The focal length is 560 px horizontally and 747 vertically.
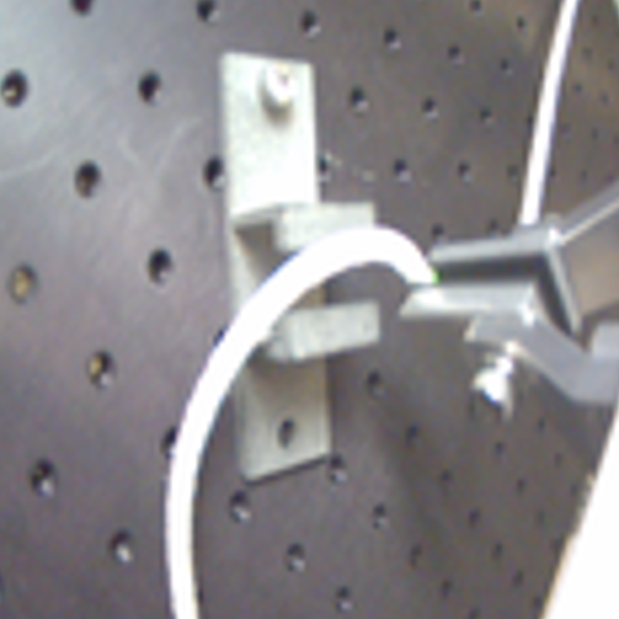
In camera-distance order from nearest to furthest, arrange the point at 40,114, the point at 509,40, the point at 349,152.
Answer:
the point at 40,114
the point at 349,152
the point at 509,40

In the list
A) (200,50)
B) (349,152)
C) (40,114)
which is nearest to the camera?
(40,114)

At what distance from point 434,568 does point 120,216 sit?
0.15 m

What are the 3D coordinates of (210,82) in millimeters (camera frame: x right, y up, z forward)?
(-26, 45, 142)

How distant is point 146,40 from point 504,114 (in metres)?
0.15

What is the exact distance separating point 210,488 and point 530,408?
0.15 m

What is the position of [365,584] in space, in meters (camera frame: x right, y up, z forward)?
(0.019, -0.068, 0.177)

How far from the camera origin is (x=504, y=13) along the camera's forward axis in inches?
8.65

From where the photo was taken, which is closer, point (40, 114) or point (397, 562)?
point (40, 114)

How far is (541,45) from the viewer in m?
0.24

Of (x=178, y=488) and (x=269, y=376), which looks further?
(x=269, y=376)

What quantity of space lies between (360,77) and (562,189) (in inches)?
5.18

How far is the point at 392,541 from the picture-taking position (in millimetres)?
184

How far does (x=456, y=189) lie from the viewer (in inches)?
7.85

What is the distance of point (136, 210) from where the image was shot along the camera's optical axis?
131 mm

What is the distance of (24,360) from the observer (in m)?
0.12

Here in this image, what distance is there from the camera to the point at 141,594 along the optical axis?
13.2 cm

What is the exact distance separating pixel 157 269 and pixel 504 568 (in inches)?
6.92

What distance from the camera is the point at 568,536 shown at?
26.4 cm

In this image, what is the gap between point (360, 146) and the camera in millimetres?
172

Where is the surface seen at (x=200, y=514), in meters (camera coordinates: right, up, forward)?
(-0.029, -0.041, 0.142)

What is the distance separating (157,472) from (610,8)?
1.056ft
